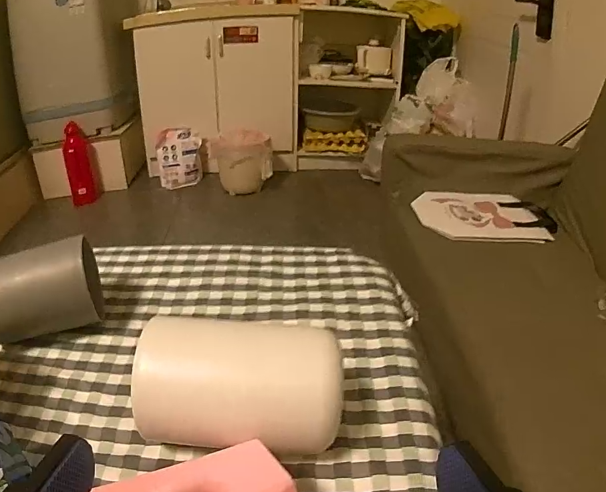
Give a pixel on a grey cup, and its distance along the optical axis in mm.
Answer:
(37, 296), 250 mm

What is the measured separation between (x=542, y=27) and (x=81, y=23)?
1.741m

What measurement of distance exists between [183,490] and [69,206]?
1858 mm

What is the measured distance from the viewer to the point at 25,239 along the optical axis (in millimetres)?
1418

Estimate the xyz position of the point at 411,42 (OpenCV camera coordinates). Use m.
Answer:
(0.528, -0.999, 1.774)

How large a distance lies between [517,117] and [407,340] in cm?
145.1

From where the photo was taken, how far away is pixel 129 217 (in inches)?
60.97

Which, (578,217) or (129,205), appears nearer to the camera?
(578,217)

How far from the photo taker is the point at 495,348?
0.576m

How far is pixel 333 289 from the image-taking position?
34.4 cm

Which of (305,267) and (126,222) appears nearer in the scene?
(305,267)

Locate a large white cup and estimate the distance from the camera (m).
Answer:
[238,386], 0.179 m

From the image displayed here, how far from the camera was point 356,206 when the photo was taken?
1669 millimetres

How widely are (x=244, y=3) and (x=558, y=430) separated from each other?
6.223ft

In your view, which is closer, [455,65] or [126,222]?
[126,222]

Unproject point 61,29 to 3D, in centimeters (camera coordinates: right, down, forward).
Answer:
(-97.3, -98.3, 136.4)

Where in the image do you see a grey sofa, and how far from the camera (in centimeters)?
[512, 340], 59.1 centimeters

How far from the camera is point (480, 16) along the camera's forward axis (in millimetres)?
1553

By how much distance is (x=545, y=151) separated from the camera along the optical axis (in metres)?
0.996

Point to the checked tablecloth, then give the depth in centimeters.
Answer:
(254,272), 36.2 centimeters

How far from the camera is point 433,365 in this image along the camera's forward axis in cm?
69.0
